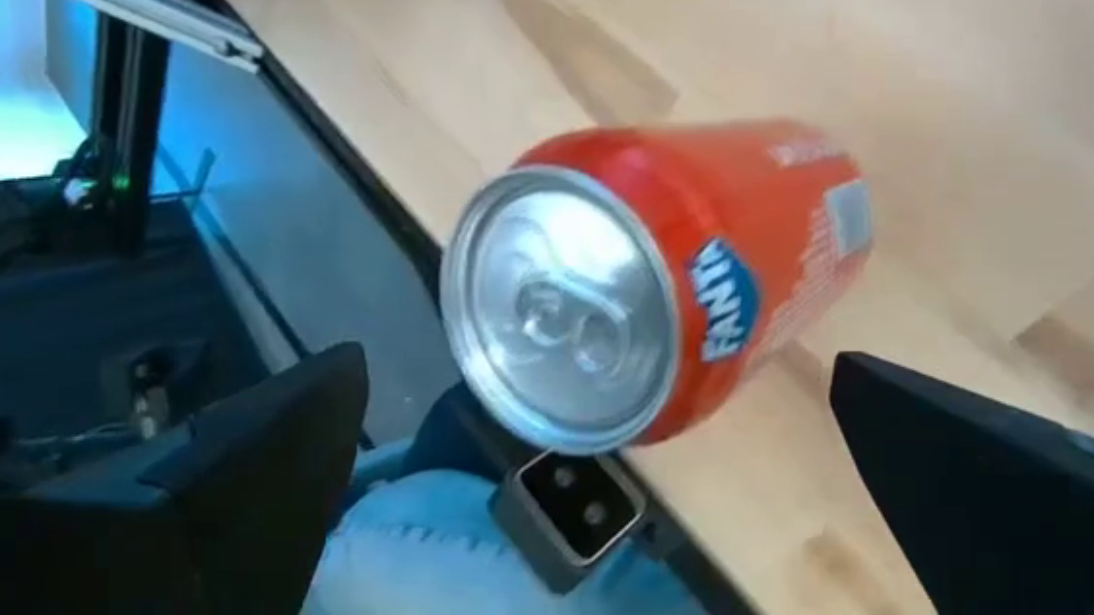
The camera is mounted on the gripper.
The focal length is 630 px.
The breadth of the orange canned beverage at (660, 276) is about 5.7cm.
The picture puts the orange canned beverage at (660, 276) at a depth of 10.3cm.
